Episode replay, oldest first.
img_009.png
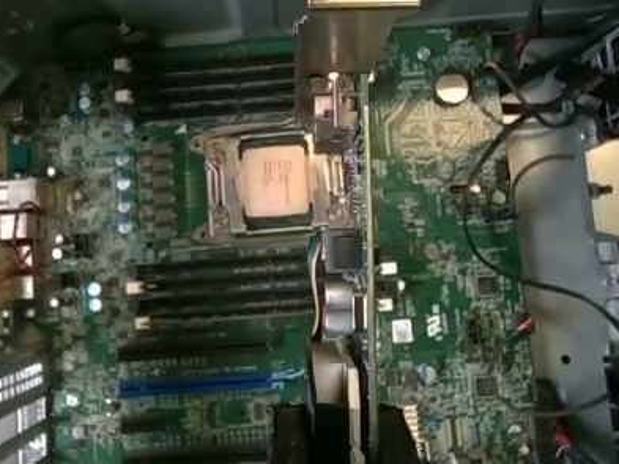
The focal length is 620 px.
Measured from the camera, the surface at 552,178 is 395mm away.
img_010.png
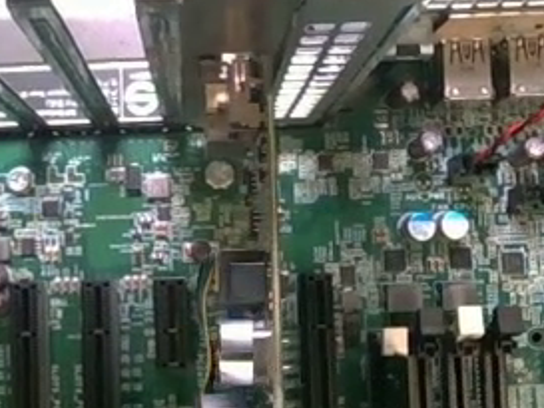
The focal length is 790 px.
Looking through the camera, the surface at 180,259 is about 227mm away.
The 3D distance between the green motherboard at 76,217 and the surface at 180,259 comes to 33mm.
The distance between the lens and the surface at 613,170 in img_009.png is 299mm.
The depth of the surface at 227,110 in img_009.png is 379mm.
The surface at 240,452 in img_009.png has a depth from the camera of 370mm.
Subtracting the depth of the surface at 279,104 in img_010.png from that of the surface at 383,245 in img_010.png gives 33mm.
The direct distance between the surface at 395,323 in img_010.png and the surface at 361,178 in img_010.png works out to 43mm.
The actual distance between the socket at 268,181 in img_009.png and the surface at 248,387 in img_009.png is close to 120mm.
